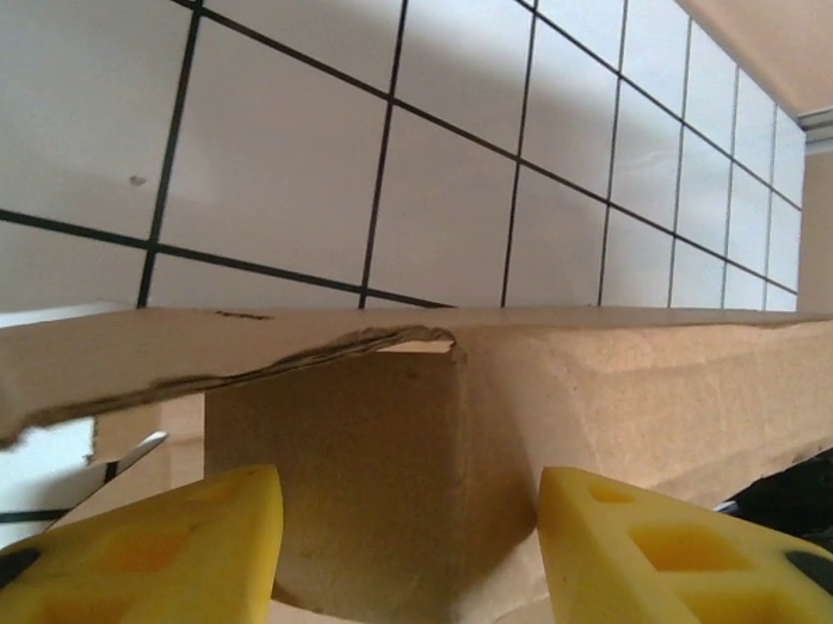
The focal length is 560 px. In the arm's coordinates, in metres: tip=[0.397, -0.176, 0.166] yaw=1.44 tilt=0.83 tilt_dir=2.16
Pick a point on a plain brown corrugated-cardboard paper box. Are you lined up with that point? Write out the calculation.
Plain brown corrugated-cardboard paper box: pixel (408, 426)
Where the gripper would land if lowered straight down: (409, 492)
Gap right in the image ~ -0.005 m
Gap up in the image ~ 0.012 m
Image right, in the arm's axes = (cos(yaw), sin(yaw)) = (cos(1.44), sin(1.44)) = (0.130, 0.991)
Image up, in the arm's axes = (-sin(yaw), cos(yaw)) = (-0.991, 0.130)
Move = gap right * image right + gap up * image up = -0.005 * (0.130, 0.991) + 0.012 * (-0.991, 0.130) = (-0.013, -0.003) m
New position = tip + move = (0.397, -0.176) + (-0.013, -0.003) = (0.384, -0.179) m
Length of the move = sqrt((-0.013)**2 + (-0.003)**2) = 0.013 m
Lined up (within 0.02 m)? 0.013 < 0.02, so yes
